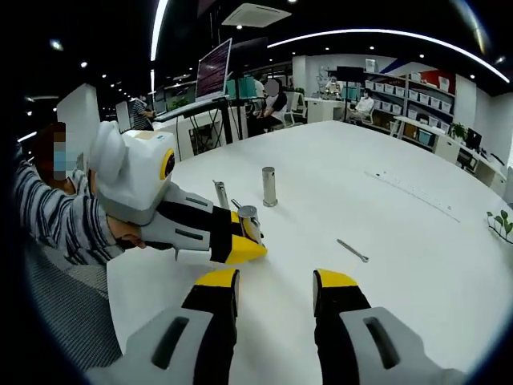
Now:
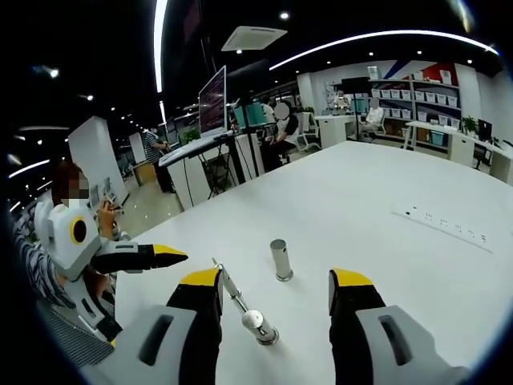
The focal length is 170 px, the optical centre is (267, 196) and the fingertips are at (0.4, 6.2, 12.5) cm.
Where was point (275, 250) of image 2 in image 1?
[265, 173]
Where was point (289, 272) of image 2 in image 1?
[275, 200]
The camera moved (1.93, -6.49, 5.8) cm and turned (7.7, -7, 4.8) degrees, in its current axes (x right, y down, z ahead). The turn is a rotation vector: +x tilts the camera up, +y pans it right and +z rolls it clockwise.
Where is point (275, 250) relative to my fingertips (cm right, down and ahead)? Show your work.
Same point in image 1: (265, 173)
Lens distortion: small
Without the rotation = (265, 173) rotated by (-7.7, 7, -4.8) degrees = (285, 195)
Disparity in y = 195 - 250 = -55 px
Pixels from centre = 195 - 196 = -1 px
Depth = (focal length × move down - pixels from centre × move ahead) / disparity = (170 × (-6.49) - (-1) × 5.8) / (-55) = (-1103.3 - (-5.8)) / (-55) = -1097.5 / (-55) = 20.0 cm
Right of the camera ≈ 1.0 cm
Down from the camera ≈ 6.7 cm
Offset = (right, down, depth) - fingertips = (1.0, 6.7, 20.0) - (0.4, 6.2, 12.5) = (0.6, 0.5, 7.5) cm
If I closed now, would that point be between the fingertips? no
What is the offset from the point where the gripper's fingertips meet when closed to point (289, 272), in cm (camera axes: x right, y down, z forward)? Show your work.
Same point in image 1: (275, 200)
Lens distortion: too large to triangulate
Estimated depth ≈ 21.6 cm
Right of the camera ≈ 3.1 cm
Down from the camera ≈ 10.5 cm
Offset = (right, down, depth) - fingertips = (3.1, 10.5, 21.6) - (0.4, 6.2, 12.5) = (2.7, 4.3, 9.1) cm
If I closed now, would that point be between the fingertips? no
